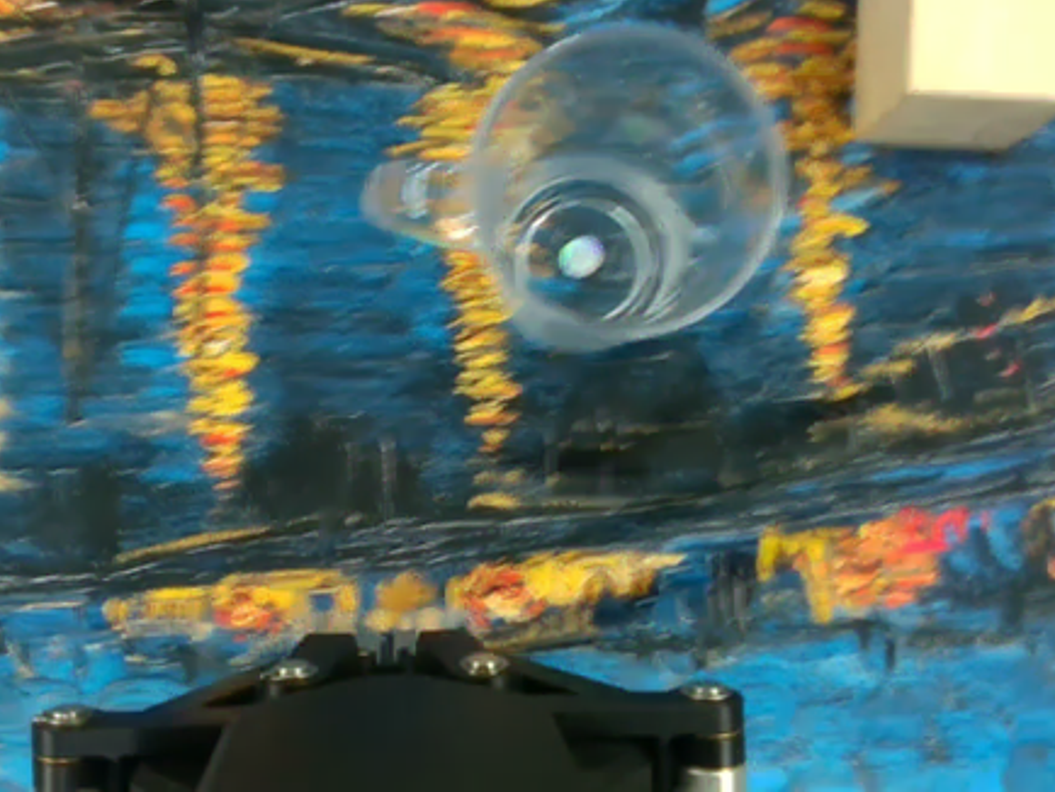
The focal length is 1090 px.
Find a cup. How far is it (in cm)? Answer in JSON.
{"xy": [611, 198], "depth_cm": 43.6}
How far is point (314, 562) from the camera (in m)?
0.440
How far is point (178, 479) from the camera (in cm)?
44.4
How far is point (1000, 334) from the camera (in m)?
0.430
